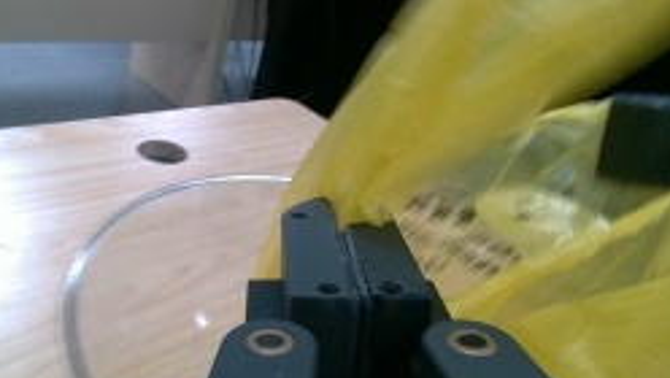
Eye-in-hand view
Q1. How much larger is the depth of pixel 133,112 than that of pixel 406,93, in metres? Roughly is fine. Leave out the unit.
A1. 1.9

Q2. How much larger is the depth of pixel 31,76 than that of pixel 76,6, in metres? Roughly is fine. Leave out the unit.
A2. 0.4

Q3. How much larger is the depth of pixel 282,87 than that of pixel 28,301, in metres? Roughly is fine. Leave out the unit.
A3. 1.4

Q4. Along the viewing direction, how far away is pixel 347,25, in metres? Roughly is fine. Leave out the unit.
A4. 1.6

Q5. Calculate the distance from pixel 28,301 to pixel 347,25. Report lengths in metres. Roughly is fine. Leave out the unit.
A5. 1.4

